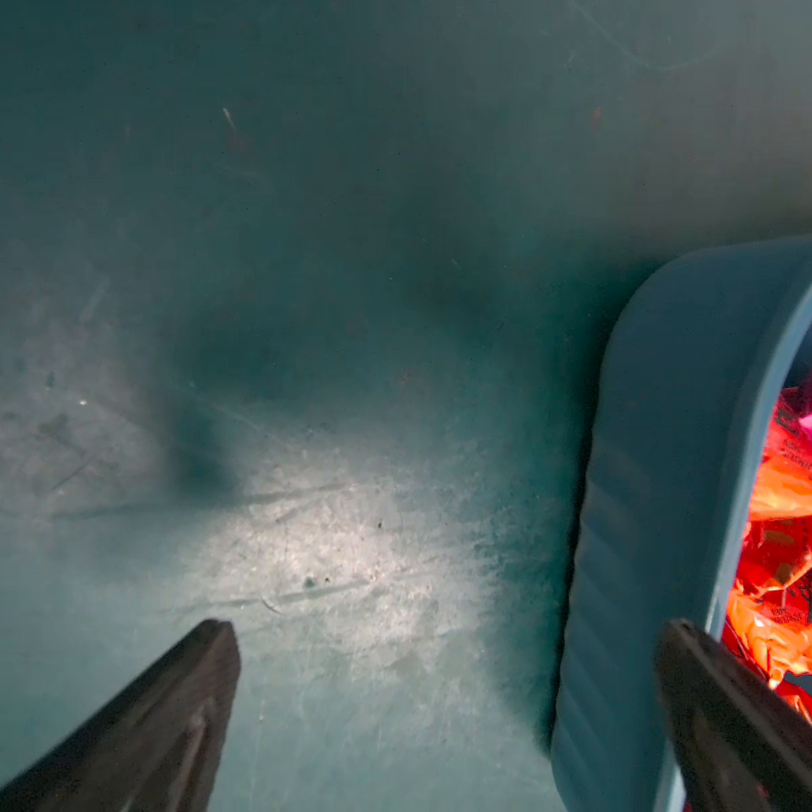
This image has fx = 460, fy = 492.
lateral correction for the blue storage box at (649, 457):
Right.
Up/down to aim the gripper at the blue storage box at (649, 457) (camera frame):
Up.
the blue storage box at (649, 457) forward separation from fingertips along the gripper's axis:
40 mm.
